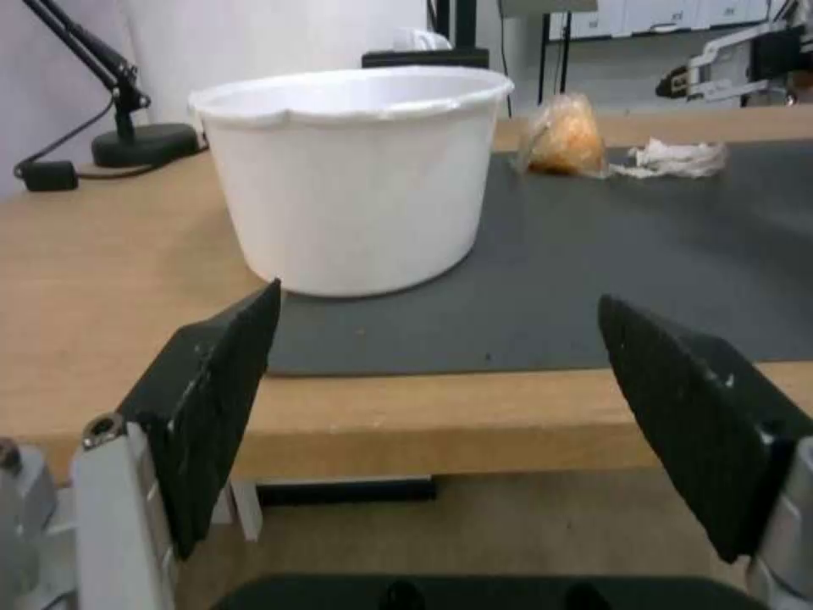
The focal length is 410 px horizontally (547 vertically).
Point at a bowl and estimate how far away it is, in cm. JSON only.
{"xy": [356, 177], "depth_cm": 23.1}
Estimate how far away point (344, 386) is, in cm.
22.4
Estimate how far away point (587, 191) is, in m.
0.410
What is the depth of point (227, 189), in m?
0.270
